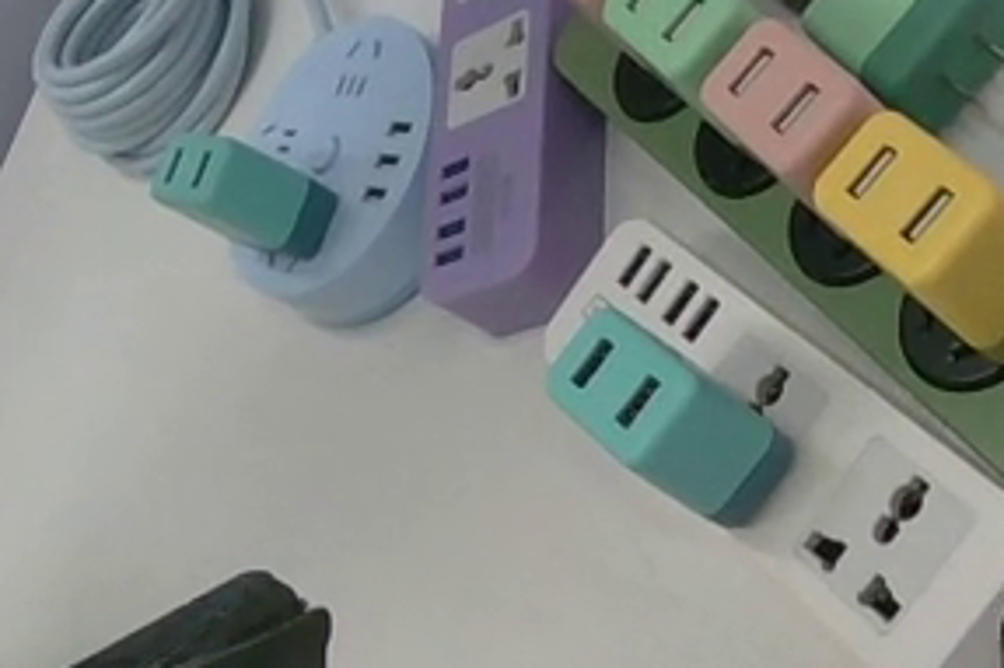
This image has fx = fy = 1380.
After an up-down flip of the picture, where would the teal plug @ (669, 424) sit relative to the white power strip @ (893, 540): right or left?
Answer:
left
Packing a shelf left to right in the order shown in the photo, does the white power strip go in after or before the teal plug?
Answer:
after
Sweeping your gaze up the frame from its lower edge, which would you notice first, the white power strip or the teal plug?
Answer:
the white power strip
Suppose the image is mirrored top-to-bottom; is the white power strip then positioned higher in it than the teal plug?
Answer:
yes
